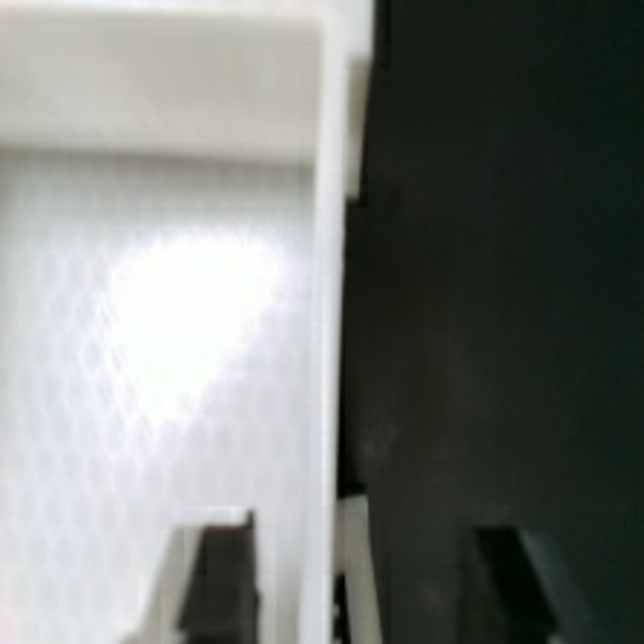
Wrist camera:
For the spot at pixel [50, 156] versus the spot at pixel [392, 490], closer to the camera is the spot at pixel [50, 156].
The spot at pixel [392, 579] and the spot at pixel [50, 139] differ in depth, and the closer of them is the spot at pixel [50, 139].
